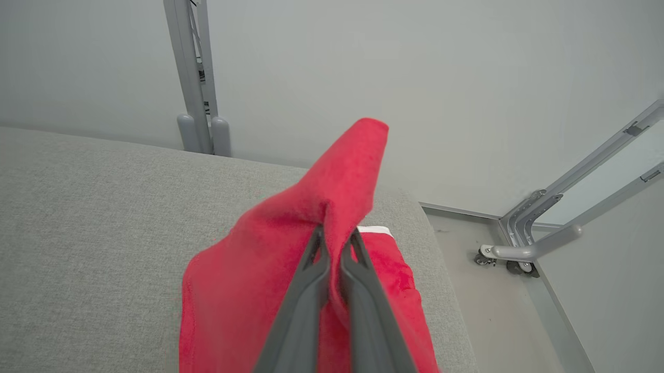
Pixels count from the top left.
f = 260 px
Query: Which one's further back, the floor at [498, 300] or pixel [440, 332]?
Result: floor at [498, 300]
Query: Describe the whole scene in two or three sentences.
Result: A gripper is pinching a red piece of fabric above a grey, textured surface. Behind it are plain pale panels with grey metal supports, and a strip of smooth floor shows on the right.
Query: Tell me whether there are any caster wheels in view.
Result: Yes, on the right.
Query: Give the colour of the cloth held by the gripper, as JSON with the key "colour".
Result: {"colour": "red"}
